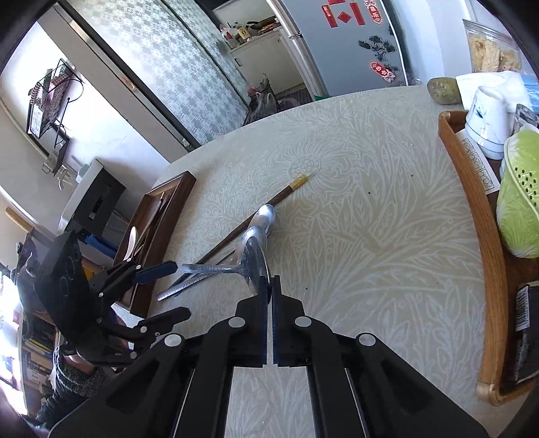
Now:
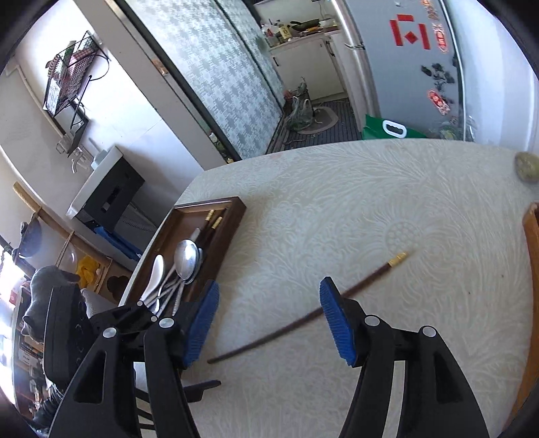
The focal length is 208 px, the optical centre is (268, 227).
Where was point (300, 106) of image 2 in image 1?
[264, 100]
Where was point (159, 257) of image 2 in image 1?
[133, 228]
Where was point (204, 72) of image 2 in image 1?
[168, 82]
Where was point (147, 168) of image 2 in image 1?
[126, 175]
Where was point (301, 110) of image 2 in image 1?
[265, 104]
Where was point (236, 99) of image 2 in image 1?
[200, 102]
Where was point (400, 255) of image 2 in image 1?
[299, 178]
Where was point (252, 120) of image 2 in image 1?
[218, 120]
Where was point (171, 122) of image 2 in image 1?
[142, 130]
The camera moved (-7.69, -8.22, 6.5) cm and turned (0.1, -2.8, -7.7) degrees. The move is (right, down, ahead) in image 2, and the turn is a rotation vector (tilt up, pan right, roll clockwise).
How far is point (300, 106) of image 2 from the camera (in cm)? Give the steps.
In image 1: (264, 100)
Lens distortion: too large to triangulate
Depth by eye: about 147.3 cm
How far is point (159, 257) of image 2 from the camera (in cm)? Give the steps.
In image 1: (133, 228)
Lens distortion: too large to triangulate
Depth by eye: about 30.6 cm
